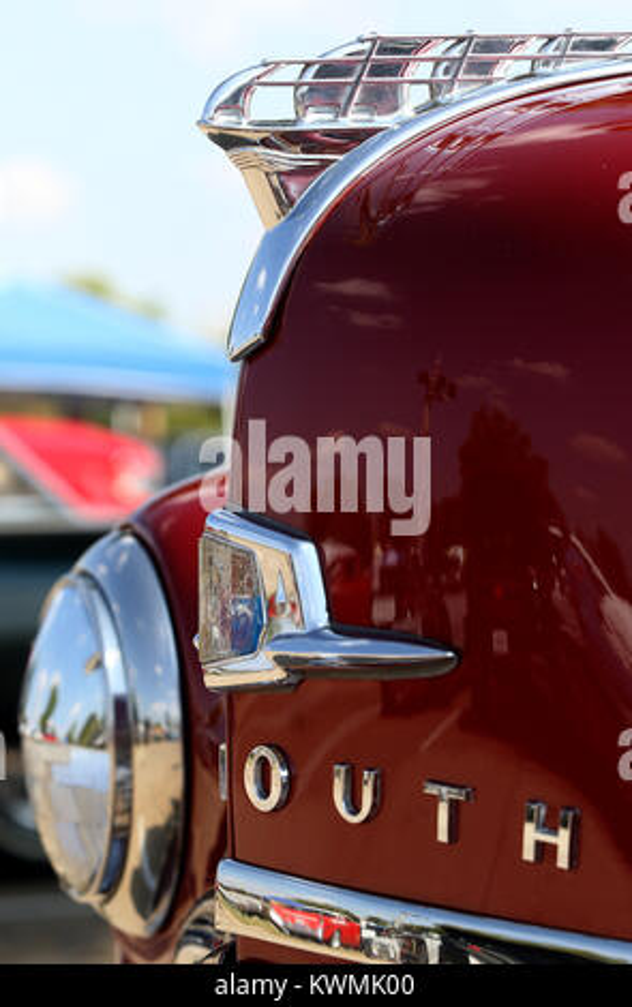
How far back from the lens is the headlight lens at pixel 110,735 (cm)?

127 cm

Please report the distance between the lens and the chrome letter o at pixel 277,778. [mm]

1033 mm

